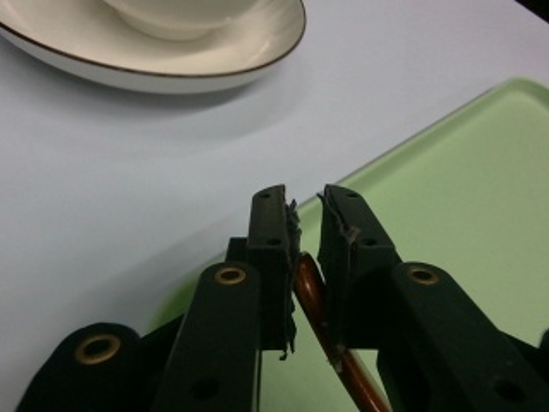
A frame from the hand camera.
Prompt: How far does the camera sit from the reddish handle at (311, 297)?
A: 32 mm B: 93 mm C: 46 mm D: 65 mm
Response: B

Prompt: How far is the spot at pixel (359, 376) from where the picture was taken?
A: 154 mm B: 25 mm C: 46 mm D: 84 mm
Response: D

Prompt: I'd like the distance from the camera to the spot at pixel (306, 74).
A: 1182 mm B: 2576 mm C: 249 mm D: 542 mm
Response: C

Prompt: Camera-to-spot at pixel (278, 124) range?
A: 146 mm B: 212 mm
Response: B

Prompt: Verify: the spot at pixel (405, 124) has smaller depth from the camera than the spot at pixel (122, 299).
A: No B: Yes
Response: A

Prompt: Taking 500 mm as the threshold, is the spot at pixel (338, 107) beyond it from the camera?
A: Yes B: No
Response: B

